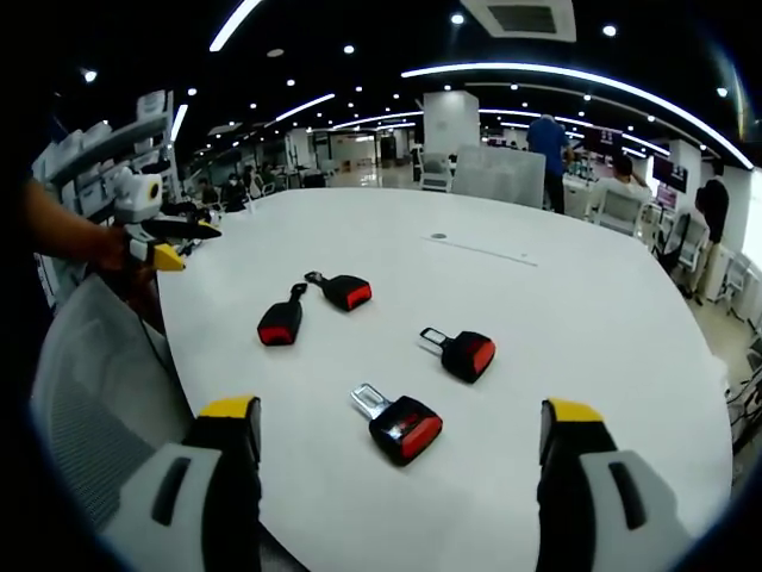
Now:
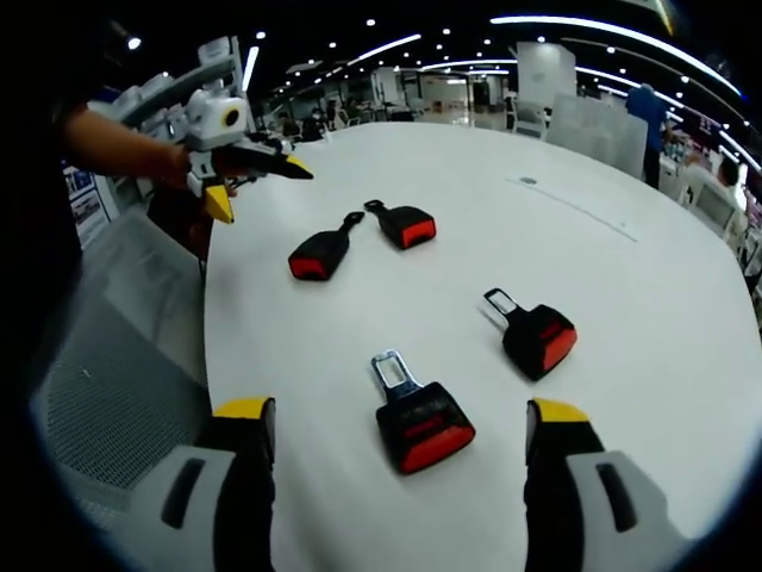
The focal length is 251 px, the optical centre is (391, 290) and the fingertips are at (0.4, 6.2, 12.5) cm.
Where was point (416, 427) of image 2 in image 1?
[401, 425]
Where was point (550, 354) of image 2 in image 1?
[478, 362]
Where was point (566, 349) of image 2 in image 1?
[489, 357]
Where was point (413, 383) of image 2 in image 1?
[387, 400]
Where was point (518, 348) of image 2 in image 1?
[453, 364]
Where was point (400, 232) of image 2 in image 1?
[344, 298]
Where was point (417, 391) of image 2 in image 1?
[392, 404]
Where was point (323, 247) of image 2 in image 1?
[284, 316]
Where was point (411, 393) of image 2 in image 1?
[388, 407]
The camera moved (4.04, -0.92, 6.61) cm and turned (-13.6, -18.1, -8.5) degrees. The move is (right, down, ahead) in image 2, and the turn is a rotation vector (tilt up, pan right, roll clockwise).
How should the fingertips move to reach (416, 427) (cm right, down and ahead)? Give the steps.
Match in image 1: (401, 425)
Lens distortion: large, but it has little effect on this depth
Without the rotation = (401, 425) rotated by (13.6, 18.1, 8.5) degrees = (464, 366)
Shift in y = 366 - 427 = -61 px
Pixels from centre = 366 - 290 = 76 px
Depth = (focal length * move down - pixels from centre * move ahead) / shift = (251 * (-0.92) - 76 * 6.61) / (-61) = (-230.92 - 502.36) / (-61) = -733.28 / (-61) = 12.0 cm
Right of the camera ≈ 1.3 cm
Down from the camera ≈ 7.3 cm
From the fingertips = (right, down, depth) - fingertips = (1.3, 7.3, 12.0) - (0.4, 6.2, 12.5) = (0.9, 1.1, -0.5) cm
If I closed now, would that point be between the fingertips? maybe
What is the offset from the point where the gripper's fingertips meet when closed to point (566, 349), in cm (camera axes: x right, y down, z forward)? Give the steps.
Match in image 1: (489, 357)
Lens distortion: too large to triangulate
Estimated depth ≈ 14.8 cm
Right of the camera ≈ 12.8 cm
Down from the camera ≈ 4.3 cm
From the fingertips = (right, down, depth) - fingertips = (12.8, 4.3, 14.8) - (0.4, 6.2, 12.5) = (12.4, -1.9, 2.3) cm
If I closed now, would that point be between the fingertips? no
